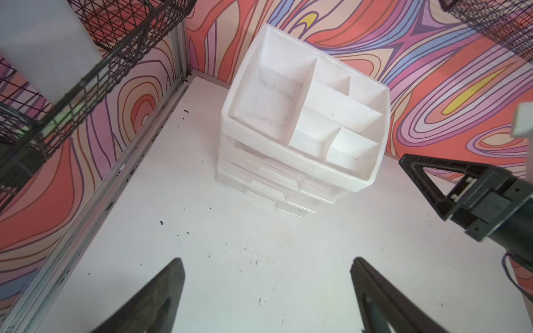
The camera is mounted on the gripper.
Question: The white compartmented organizer width?
(a) 104 mm
(b) 155 mm
(c) 341 mm
(d) 230 mm
Answer: (d) 230 mm

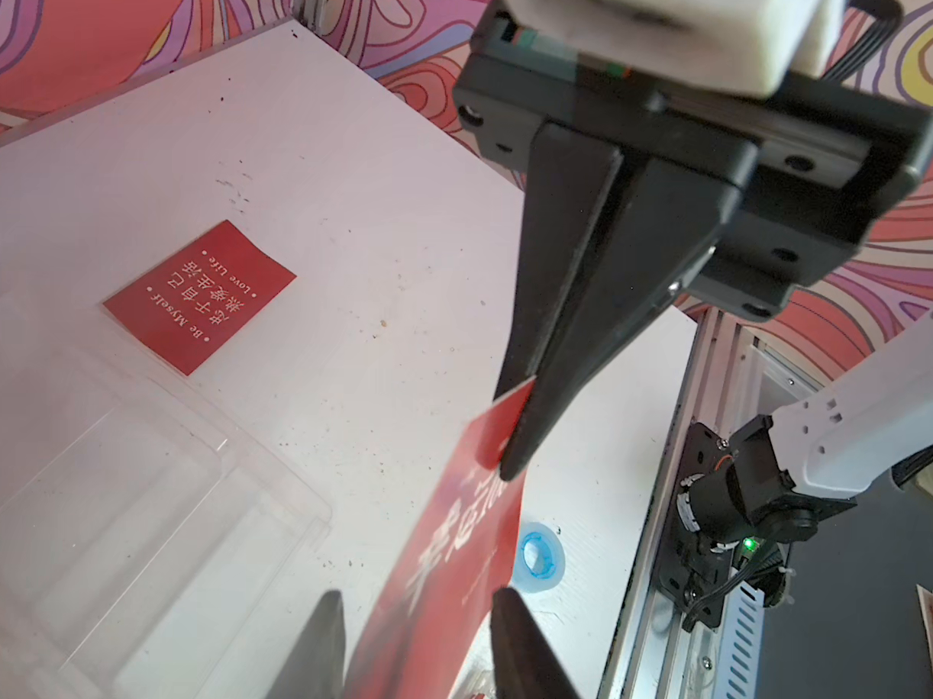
Question: The red postcard at (185, 307) width?
(a) 96 mm
(b) 47 mm
Answer: (a) 96 mm

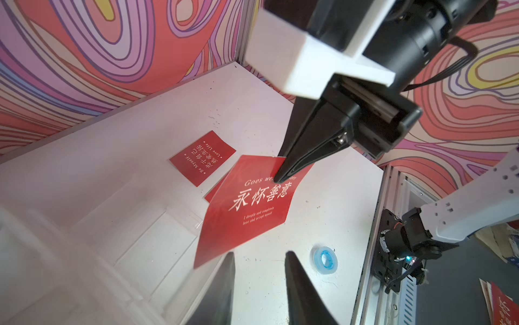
Question: The card at (197, 161) width?
(a) 163 mm
(b) 94 mm
Answer: (b) 94 mm

